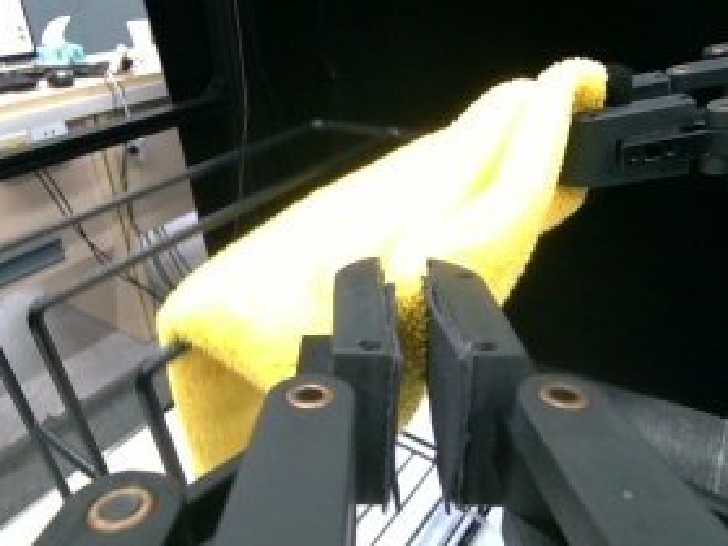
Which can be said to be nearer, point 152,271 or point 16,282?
point 16,282

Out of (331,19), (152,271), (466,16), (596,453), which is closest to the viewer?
(596,453)

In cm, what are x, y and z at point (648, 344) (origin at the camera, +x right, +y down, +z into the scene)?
(60.4, 15.2, 121.3)

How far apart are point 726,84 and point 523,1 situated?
94.2 centimetres

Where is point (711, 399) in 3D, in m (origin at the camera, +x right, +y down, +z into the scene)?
(0.722, 0.263, 1.188)

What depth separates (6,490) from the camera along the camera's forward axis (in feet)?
3.964

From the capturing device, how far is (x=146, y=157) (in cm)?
145.8

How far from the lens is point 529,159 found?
0.497 ft

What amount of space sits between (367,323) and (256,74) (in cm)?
130.8

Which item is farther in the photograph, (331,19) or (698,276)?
(331,19)

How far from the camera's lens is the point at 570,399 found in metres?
0.069

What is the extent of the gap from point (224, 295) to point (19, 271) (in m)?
1.426

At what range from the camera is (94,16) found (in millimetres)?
4316

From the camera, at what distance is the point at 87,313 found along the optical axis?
1.780 m

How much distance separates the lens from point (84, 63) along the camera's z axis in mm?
1552

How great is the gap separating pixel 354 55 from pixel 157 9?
424 mm

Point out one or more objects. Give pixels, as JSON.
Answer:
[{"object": "cloth", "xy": [406, 198]}]

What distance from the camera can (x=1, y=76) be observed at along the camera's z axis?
134.9 cm
